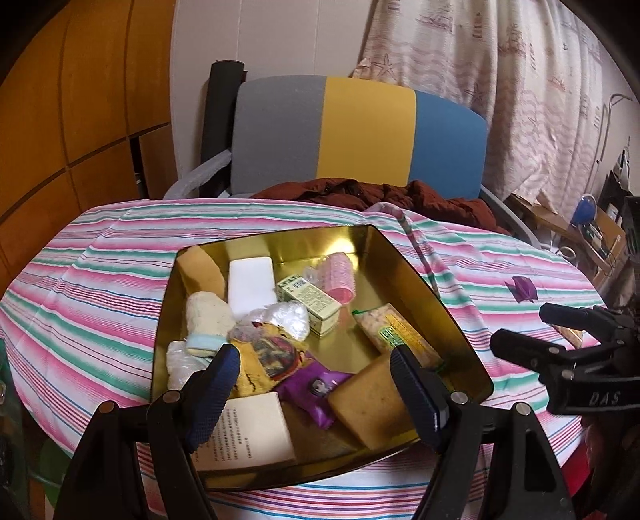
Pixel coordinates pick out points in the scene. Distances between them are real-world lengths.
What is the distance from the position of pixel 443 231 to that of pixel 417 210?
32.3 centimetres

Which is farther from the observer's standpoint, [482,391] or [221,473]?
[482,391]

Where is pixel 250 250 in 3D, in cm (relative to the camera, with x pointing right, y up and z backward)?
(-8.5, 3.8, -31.8)

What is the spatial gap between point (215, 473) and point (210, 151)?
47.39 inches

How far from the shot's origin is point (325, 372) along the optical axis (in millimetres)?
187

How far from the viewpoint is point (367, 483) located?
0.480 feet

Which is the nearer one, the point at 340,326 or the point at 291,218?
the point at 340,326

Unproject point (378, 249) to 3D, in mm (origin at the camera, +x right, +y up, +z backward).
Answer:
(89, 42, -336)

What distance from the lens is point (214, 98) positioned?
83.9 cm

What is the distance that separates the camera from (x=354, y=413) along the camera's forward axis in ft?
0.493

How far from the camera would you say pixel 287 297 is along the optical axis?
0.870ft

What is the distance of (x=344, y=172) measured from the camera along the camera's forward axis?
35.99 inches

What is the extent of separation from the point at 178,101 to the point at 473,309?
5.170 ft

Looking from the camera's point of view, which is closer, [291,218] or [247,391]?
[247,391]

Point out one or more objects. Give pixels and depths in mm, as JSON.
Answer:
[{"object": "cracker packet", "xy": [394, 332], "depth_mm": 236}, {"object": "gold tin tray", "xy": [280, 237], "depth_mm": 321}, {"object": "white block", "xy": [252, 286], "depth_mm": 282}, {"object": "tan sponge", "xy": [368, 400], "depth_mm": 153}, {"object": "pink roller", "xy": [340, 276], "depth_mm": 281}, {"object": "purple packet", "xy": [522, 288], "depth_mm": 329}]

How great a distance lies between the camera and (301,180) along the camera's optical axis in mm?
949

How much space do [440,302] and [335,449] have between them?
174 mm

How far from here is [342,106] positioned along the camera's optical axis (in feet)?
2.585
